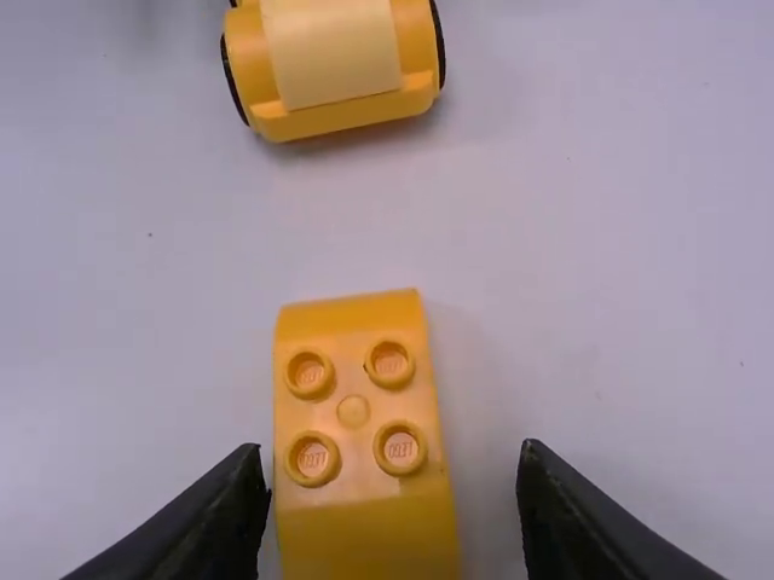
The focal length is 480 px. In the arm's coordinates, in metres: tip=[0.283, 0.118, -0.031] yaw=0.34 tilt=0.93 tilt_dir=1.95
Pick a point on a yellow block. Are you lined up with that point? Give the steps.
Yellow block: at (364, 504)
Spot straight below the gripper: (391, 469)
Error right in the image ≈ -0.005 m
Error up in the image ≈ -0.007 m
Image right, in the arm's axes = (cos(yaw), sin(yaw)) = (cos(0.34), sin(0.34)) = (0.943, 0.333)
Image up, in the arm's axes = (-sin(yaw), cos(yaw)) = (-0.333, 0.943)
Move = error right × image right + error up × image up = -0.005 × (0.943, 0.333) + (-0.007) × (-0.333, 0.943) = (-0.002, -0.008) m
Target = tip + move = (0.283, 0.118) + (-0.002, -0.008) = (0.281, 0.110) m
Distance to move = √((-0.002)² + (-0.008)²) = 0.008 m
Lined up (within 0.02 m)? 0.008 < 0.02, so yes
